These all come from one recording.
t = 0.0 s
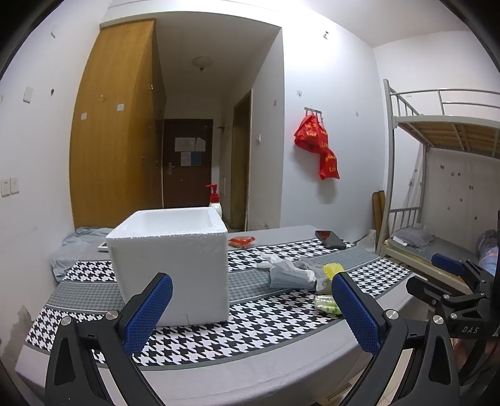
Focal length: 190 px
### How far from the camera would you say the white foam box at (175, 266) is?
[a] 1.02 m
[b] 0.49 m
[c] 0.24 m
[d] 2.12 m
[c] 0.24 m

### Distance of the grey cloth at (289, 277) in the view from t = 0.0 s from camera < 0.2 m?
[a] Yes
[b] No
[b] No

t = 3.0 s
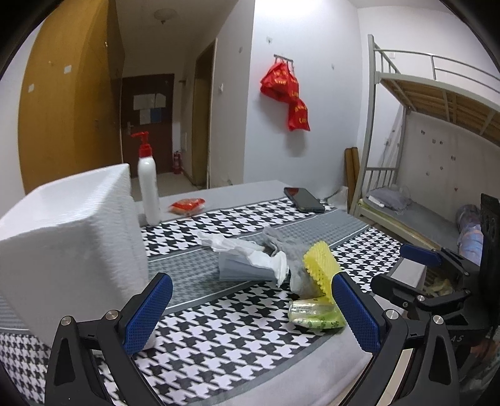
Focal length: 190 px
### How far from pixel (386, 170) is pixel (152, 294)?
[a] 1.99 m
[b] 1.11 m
[a] 1.99 m

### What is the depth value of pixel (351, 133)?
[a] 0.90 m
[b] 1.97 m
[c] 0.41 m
[b] 1.97 m

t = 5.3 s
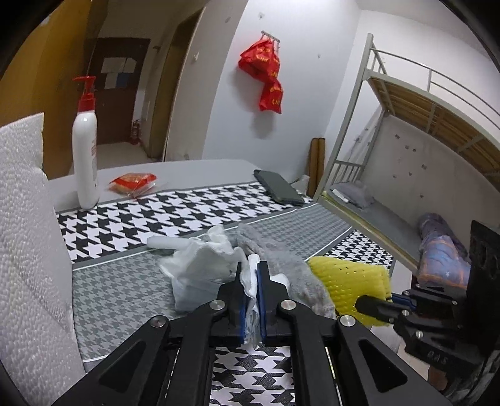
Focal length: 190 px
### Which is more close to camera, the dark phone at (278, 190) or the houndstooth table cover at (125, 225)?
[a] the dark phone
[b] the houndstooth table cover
[b] the houndstooth table cover

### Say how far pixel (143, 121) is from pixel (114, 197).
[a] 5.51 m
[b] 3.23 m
[b] 3.23 m

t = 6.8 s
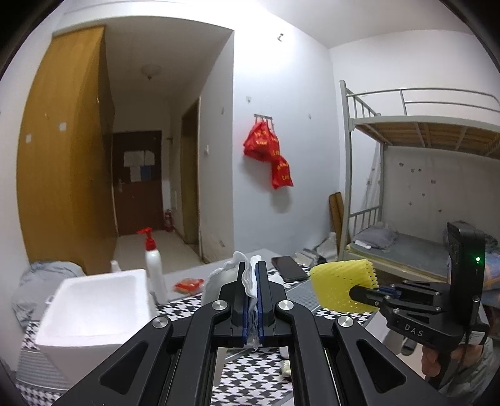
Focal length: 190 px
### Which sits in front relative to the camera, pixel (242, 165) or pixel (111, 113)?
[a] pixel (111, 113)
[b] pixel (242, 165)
[b] pixel (242, 165)

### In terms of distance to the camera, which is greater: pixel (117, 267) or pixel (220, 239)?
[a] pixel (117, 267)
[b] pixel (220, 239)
[b] pixel (220, 239)

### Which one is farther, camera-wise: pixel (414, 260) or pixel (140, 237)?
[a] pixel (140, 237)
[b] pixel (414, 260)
[a] pixel (140, 237)

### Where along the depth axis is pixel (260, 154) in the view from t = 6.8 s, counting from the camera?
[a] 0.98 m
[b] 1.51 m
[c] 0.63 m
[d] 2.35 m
[b] 1.51 m

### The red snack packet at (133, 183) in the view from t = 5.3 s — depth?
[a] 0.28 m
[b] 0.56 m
[a] 0.28 m

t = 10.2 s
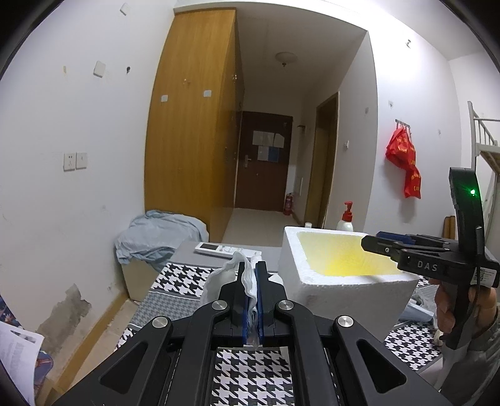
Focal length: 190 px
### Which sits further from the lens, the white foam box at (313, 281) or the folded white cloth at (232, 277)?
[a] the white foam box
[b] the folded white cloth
[a] the white foam box

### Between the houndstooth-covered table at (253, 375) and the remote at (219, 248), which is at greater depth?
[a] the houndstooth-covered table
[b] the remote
[b] the remote

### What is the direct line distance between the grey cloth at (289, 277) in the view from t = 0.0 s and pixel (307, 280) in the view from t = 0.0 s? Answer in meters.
0.04 m.

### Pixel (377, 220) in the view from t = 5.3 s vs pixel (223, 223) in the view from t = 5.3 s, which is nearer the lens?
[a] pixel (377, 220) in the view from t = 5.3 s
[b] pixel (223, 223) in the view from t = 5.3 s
[b] pixel (223, 223) in the view from t = 5.3 s

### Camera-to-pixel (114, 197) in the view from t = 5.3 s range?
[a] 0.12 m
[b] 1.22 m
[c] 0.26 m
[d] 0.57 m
[c] 0.26 m

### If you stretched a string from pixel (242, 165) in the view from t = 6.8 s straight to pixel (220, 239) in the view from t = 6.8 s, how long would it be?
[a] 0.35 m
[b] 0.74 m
[b] 0.74 m

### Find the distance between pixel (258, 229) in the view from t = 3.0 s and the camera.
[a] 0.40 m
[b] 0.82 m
[a] 0.40 m

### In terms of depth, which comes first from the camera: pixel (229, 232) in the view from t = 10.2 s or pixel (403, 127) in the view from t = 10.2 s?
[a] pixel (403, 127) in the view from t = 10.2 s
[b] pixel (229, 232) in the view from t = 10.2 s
[a] pixel (403, 127) in the view from t = 10.2 s

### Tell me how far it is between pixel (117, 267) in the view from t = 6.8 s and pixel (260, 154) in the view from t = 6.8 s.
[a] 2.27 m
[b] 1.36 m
[b] 1.36 m

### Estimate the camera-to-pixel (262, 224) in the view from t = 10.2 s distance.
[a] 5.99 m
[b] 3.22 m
[b] 3.22 m

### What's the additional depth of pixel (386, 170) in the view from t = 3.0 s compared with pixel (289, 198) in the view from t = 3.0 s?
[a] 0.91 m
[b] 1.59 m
[a] 0.91 m

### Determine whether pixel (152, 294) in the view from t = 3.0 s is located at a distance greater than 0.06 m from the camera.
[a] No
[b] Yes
[b] Yes

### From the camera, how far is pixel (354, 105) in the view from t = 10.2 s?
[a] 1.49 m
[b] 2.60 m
[a] 1.49 m

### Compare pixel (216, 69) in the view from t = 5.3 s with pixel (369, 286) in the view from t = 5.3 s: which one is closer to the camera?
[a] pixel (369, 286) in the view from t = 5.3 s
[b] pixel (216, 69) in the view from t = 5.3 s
[a] pixel (369, 286) in the view from t = 5.3 s

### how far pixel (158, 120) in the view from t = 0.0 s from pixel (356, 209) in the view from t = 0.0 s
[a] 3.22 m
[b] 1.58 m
[a] 3.22 m

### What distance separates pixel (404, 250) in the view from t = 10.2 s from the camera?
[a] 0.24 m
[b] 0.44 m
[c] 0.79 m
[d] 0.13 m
[d] 0.13 m

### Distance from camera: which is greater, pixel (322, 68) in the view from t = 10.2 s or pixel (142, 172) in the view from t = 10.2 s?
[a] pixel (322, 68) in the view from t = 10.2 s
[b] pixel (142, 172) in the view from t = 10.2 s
[a] pixel (322, 68) in the view from t = 10.2 s

